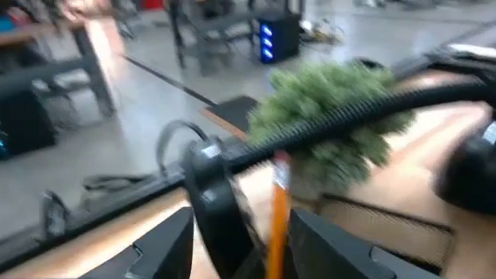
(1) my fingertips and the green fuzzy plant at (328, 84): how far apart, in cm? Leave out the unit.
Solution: 22
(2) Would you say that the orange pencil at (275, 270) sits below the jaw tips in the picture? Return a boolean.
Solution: True
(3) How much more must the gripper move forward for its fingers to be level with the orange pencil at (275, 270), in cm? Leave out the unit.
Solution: 6
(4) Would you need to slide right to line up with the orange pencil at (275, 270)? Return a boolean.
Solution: True
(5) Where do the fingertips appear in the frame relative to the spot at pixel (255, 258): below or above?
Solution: Above
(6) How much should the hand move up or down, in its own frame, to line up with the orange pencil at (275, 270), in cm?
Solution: down by 7
